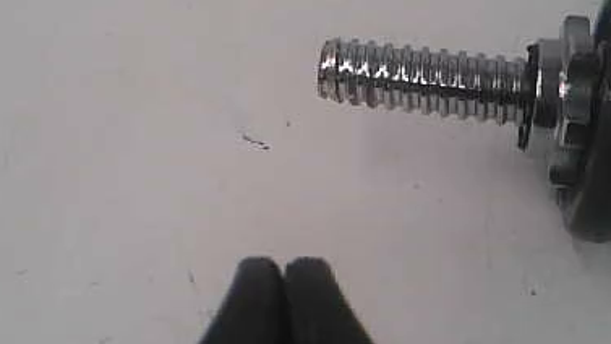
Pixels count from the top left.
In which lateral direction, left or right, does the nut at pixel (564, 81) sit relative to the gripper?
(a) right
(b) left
(a) right
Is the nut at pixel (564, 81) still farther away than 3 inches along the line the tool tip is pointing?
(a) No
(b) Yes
(b) Yes
